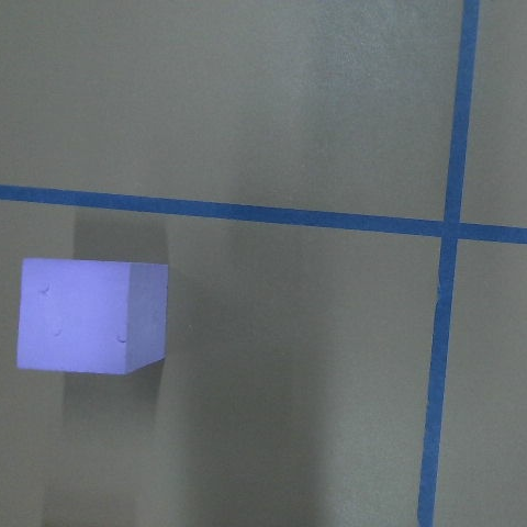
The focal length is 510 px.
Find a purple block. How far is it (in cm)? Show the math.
Pixel: (92, 315)
Opposite edges: (20, 313), (165, 320)
Apparent size = √((165 − 20)² + (320 − 313)²) = 145 px
True size ≈ 8.3 cm
Depth = focal length × true size ÷ apparent size = 510 × 8.3 ÷ 145 = 29.2 cm
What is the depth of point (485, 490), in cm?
32.4
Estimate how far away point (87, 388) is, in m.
0.34
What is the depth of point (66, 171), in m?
0.34
